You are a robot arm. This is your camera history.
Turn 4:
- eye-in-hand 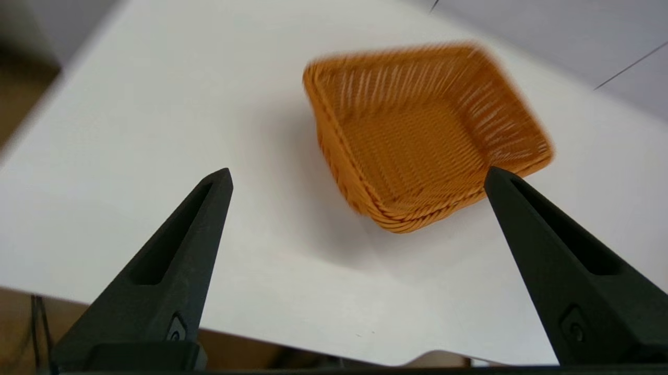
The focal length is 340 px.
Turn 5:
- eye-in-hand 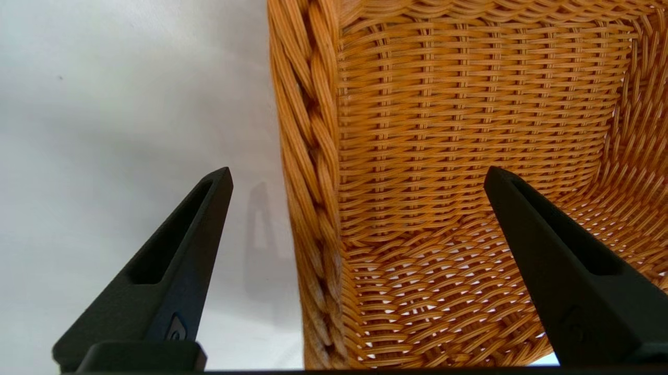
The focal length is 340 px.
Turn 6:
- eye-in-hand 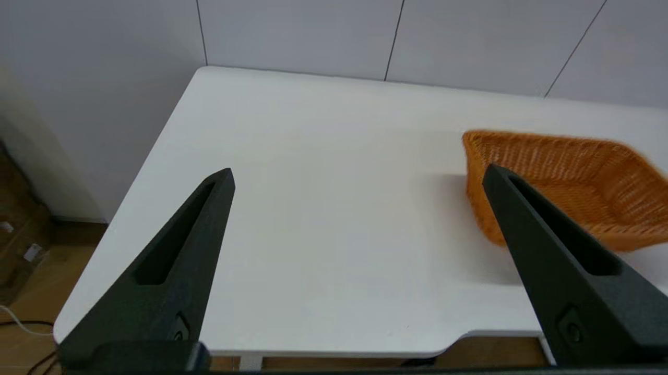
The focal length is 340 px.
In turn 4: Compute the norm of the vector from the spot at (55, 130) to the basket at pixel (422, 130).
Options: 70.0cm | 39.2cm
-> 39.2cm
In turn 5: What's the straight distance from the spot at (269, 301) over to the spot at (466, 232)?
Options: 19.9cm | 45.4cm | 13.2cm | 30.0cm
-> 13.2cm
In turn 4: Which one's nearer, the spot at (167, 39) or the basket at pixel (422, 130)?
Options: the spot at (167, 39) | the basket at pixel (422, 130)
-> the spot at (167, 39)
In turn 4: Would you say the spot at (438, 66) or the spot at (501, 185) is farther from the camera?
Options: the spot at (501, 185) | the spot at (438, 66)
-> the spot at (438, 66)
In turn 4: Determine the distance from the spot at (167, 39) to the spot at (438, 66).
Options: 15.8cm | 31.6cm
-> 31.6cm
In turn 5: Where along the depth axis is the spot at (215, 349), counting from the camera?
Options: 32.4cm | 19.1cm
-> 19.1cm
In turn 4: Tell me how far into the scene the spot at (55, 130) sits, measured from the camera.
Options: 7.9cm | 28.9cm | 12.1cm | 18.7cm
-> 28.9cm
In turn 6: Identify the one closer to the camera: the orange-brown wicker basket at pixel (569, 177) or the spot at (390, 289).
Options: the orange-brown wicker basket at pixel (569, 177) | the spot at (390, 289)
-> the spot at (390, 289)
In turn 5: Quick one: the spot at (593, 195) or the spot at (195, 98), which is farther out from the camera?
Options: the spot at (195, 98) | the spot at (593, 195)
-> the spot at (593, 195)
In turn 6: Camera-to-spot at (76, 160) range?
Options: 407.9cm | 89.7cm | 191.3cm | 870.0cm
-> 89.7cm
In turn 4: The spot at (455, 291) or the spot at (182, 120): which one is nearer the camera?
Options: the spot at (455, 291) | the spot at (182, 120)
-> the spot at (182, 120)
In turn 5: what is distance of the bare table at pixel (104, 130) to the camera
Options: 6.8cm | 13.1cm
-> 13.1cm
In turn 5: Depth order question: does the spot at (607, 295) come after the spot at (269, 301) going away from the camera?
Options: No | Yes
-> No
